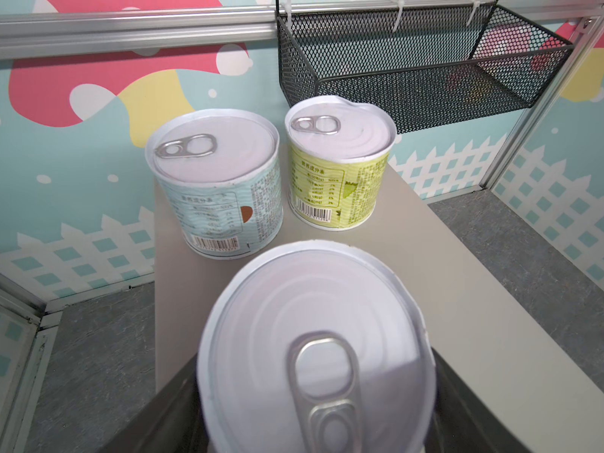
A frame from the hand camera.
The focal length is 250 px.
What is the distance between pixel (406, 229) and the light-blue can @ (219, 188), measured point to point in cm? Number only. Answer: 13.9
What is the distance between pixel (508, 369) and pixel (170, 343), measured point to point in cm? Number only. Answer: 18.4
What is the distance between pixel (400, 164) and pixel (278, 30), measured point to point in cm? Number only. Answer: 42.2
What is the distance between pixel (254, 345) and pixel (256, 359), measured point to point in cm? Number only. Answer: 0.4
